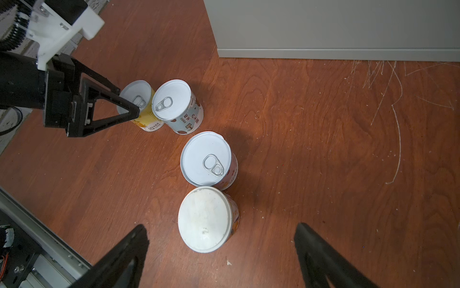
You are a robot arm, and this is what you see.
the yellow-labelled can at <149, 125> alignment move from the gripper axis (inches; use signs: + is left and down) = (+5.4, +1.2)
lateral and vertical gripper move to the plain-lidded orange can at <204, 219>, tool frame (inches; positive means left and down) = (+0.6, +2.8)
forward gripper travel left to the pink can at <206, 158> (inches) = 5.1
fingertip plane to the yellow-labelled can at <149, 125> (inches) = 9.4
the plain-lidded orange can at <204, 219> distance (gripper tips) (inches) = 3.8
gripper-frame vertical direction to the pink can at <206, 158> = down
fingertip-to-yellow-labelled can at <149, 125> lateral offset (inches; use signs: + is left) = +5.4
